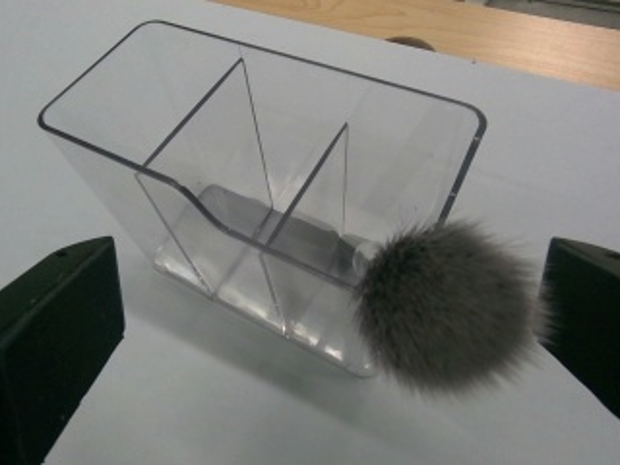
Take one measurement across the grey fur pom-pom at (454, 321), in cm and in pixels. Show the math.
Actual span ≈ 2.5 cm
Endpoints: (401, 236), (491, 379)
Apparent span = √((491 - 401)² + (379 - 236)²) = 169 px
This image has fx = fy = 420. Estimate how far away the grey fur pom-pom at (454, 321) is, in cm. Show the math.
Distance from the camera = focal length · actual span / apparent span = 420 · 2.5 / 169 = 6.2 cm
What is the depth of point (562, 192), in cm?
22.1
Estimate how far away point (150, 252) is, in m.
0.201
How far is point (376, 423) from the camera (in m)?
0.171
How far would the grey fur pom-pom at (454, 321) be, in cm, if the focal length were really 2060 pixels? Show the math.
Distance from the camera = focal length · actual span / apparent span = 2060 · 2.5 / 169 = 30.5 cm
